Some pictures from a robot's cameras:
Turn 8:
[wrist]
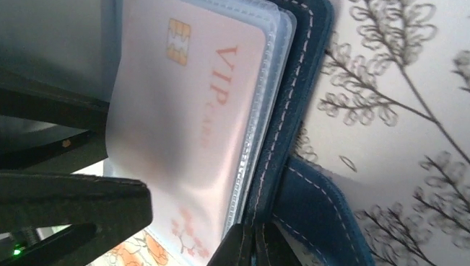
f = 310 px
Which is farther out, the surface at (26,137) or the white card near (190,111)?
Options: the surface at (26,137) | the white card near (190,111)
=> the surface at (26,137)
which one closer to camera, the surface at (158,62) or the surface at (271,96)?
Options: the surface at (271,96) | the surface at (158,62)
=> the surface at (271,96)
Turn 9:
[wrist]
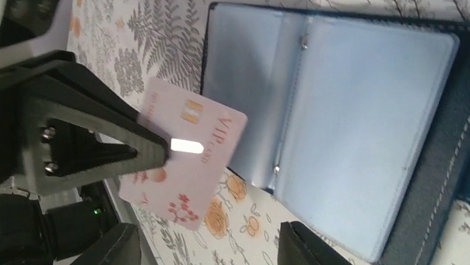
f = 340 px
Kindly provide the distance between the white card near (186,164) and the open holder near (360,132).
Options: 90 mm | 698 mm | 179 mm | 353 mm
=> 90 mm
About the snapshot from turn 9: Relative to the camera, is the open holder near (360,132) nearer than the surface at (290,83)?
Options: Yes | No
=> Yes
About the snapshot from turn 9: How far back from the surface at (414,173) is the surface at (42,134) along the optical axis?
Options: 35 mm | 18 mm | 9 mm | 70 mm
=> 35 mm
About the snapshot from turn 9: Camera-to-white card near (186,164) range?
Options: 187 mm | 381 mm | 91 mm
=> 187 mm
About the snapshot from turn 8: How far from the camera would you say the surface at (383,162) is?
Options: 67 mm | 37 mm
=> 67 mm
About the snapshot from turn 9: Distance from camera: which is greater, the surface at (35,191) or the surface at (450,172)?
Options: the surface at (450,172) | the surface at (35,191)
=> the surface at (35,191)
